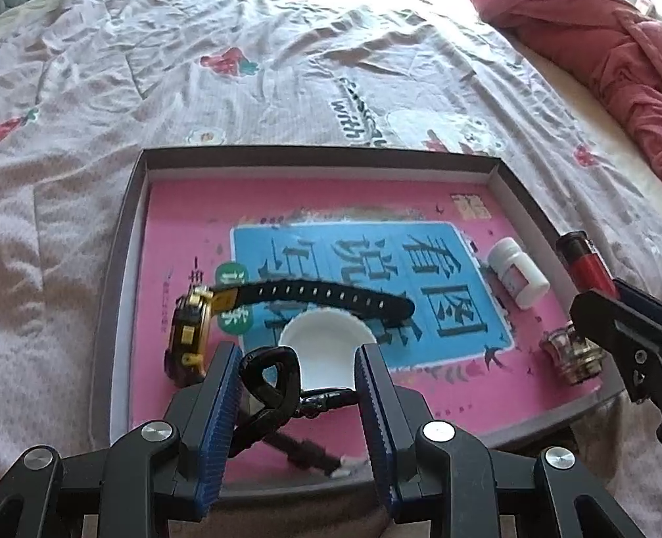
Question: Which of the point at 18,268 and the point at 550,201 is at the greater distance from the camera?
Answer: The point at 550,201.

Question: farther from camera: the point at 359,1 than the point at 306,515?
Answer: Yes.

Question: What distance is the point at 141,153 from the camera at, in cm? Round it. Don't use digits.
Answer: Twenty-five centimetres.

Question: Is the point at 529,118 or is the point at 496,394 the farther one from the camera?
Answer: The point at 529,118.

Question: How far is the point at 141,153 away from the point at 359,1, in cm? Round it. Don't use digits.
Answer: Sixty-four centimetres.

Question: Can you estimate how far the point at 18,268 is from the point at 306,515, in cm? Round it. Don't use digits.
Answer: Twenty-two centimetres.

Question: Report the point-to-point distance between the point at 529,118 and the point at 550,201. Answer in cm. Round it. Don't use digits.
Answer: Nineteen centimetres.

